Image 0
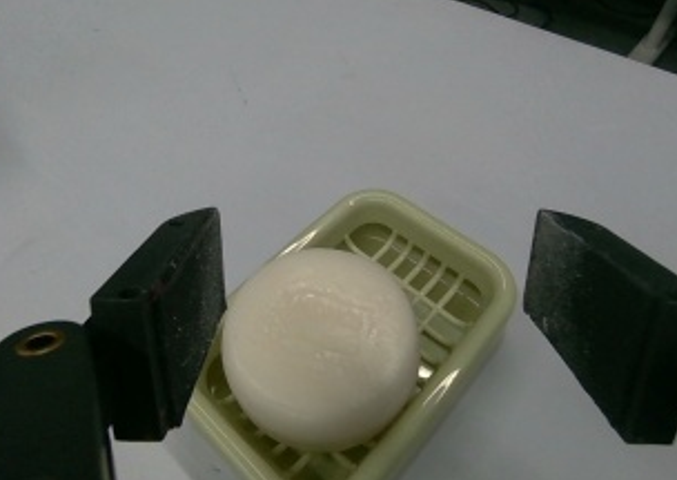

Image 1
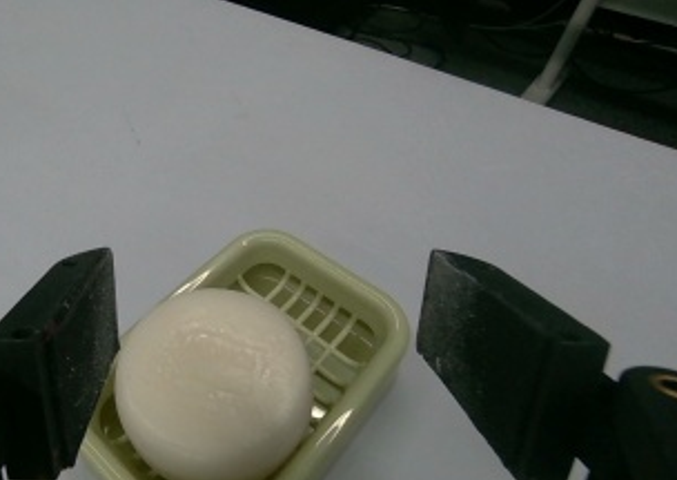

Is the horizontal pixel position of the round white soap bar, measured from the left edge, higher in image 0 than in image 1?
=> yes
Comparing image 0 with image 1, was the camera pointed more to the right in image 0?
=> no
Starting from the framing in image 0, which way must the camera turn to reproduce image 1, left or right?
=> right
